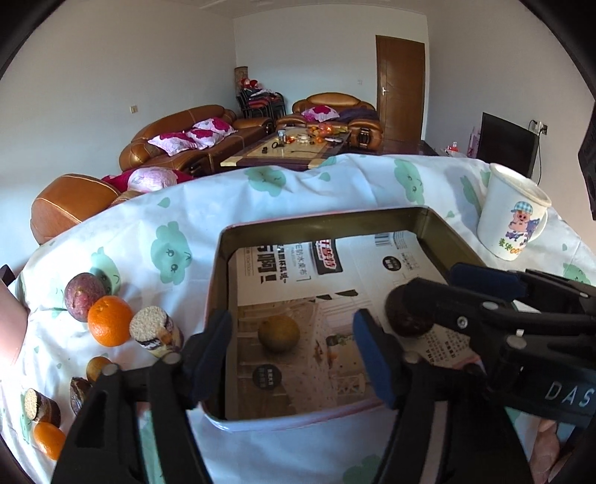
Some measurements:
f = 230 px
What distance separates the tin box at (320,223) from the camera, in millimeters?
198 millimeters

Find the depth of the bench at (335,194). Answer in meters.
0.223 meters

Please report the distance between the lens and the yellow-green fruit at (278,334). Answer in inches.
5.5 inches

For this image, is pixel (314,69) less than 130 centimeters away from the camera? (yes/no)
No

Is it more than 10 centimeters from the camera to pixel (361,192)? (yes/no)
Yes

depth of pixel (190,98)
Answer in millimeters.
2500 millimeters

